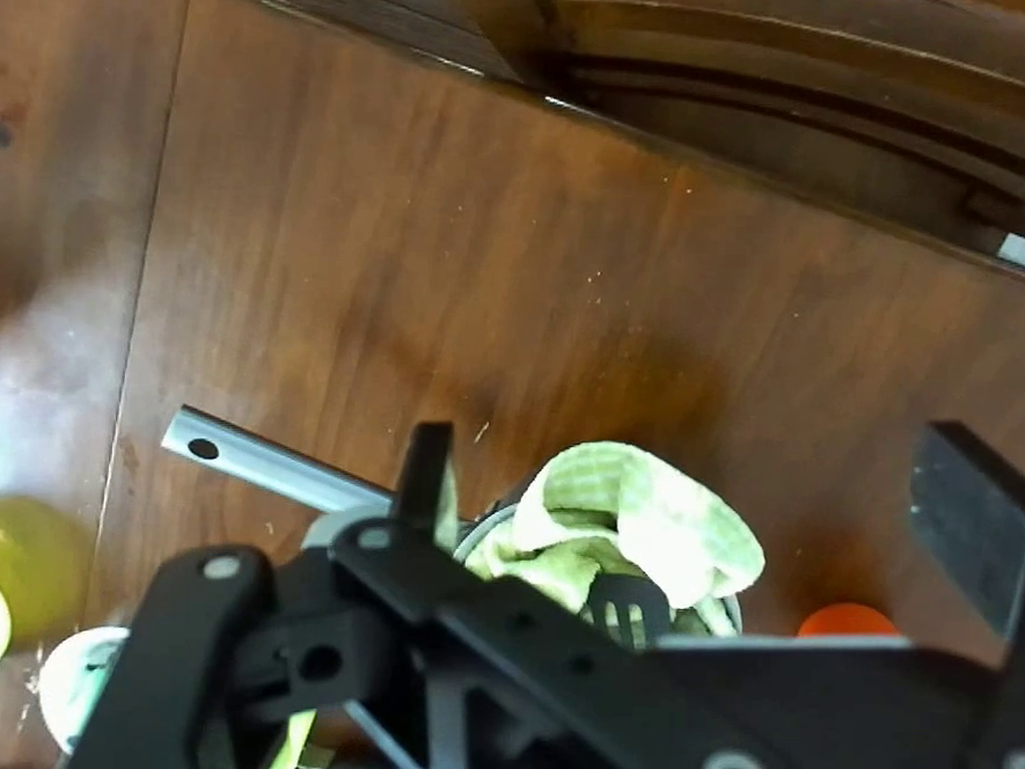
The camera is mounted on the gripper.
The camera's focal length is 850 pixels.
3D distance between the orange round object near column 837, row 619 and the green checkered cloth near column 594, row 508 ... 18.0 cm
